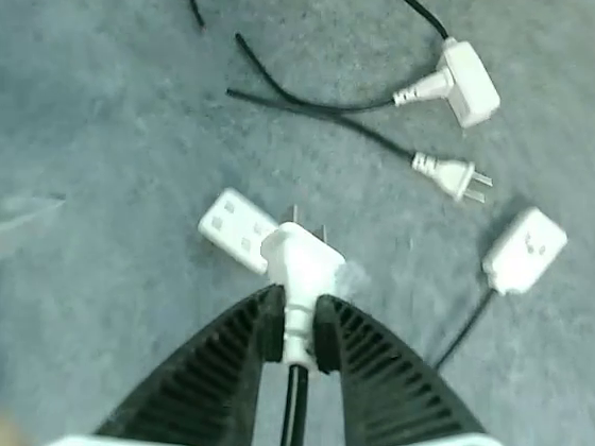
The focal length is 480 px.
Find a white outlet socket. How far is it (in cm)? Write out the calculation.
Pixel: (227, 226)
Endpoints: (227, 252), (259, 209)
Span in pixels = √((259 - 227)² + (252 - 209)²) = 54 px
Real span ≈ 3.2 cm
Distance = focal length × real span / span in pixels = 480 × 3.2 / 54 = 28.4 cm
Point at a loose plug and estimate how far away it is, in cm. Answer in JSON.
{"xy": [448, 175], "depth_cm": 31.0}
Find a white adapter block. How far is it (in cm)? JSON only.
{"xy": [466, 85], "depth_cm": 30.3}
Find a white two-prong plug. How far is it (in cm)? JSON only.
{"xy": [301, 260], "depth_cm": 14.1}
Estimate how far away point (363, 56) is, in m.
0.33
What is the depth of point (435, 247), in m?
0.31
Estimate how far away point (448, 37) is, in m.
0.32
